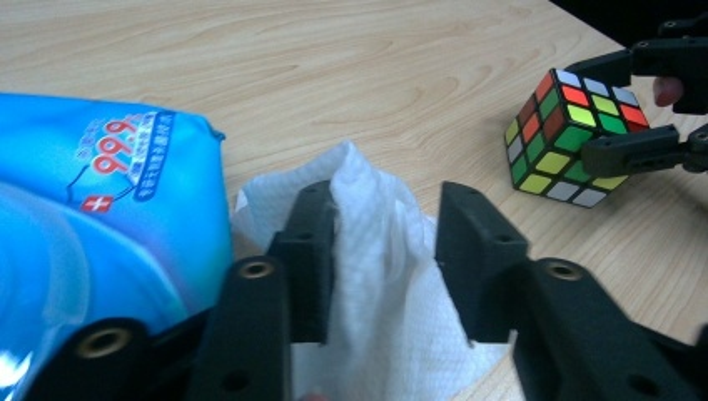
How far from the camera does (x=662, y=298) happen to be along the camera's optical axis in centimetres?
20.3

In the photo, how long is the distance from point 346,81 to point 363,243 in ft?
0.648

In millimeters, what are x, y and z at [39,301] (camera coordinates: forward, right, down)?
(80, -70, 22)

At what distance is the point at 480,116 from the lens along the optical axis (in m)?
0.274

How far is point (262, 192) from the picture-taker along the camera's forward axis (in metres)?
0.118

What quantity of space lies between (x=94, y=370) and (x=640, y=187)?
325 mm

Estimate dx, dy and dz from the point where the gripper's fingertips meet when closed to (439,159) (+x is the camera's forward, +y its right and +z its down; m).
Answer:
(0.122, 0.046, -0.034)

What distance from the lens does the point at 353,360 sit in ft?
0.301

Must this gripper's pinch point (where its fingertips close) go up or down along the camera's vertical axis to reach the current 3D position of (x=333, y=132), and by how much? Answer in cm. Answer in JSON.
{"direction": "up", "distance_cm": 5.1}

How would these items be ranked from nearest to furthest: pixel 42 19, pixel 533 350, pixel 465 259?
pixel 533 350
pixel 465 259
pixel 42 19

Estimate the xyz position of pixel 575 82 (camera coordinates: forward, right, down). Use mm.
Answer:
(215, 132, -71)

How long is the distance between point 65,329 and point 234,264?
0.142 feet

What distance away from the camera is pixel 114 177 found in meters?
0.108

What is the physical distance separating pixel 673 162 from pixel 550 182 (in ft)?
0.191

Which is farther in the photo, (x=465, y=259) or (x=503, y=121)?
(x=503, y=121)

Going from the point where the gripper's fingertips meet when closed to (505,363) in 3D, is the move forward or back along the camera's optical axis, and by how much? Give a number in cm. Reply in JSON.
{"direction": "forward", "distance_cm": 4.9}

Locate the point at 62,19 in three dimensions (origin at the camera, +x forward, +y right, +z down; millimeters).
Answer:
(243, -197, -123)

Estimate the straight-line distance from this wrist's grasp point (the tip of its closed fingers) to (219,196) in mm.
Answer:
57

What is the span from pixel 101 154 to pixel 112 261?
40mm

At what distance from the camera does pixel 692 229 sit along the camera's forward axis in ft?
0.805

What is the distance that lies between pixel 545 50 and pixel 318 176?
1.184ft

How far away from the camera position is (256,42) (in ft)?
0.896

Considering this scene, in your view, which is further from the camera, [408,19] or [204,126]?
[408,19]

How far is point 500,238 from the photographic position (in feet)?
0.248

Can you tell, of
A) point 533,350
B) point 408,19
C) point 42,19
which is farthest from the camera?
point 408,19

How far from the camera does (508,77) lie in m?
0.319
